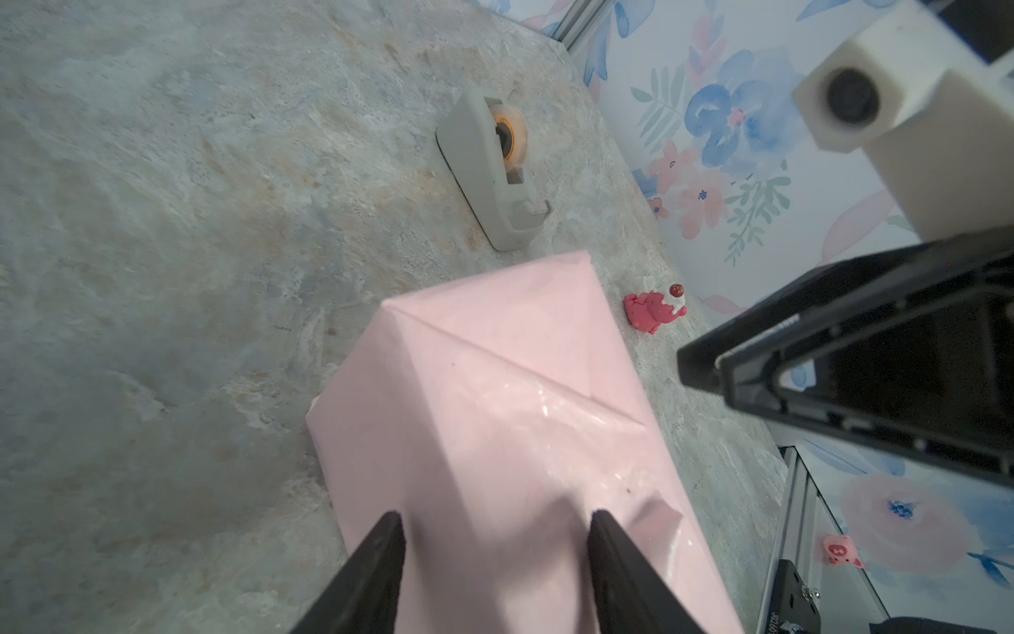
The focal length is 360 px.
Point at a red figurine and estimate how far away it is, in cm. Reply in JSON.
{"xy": [649, 313], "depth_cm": 38.3}
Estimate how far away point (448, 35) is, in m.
0.380
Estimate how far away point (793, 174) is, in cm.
47.5
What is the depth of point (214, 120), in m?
0.202
